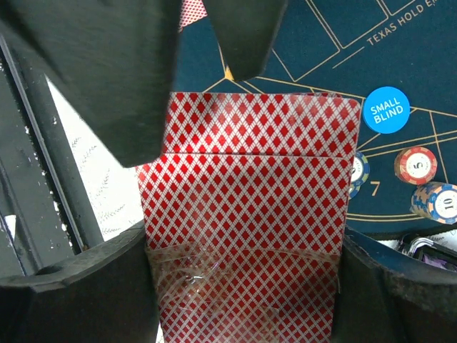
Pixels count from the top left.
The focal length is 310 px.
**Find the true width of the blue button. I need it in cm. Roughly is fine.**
5cm.

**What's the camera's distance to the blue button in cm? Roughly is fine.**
33cm.

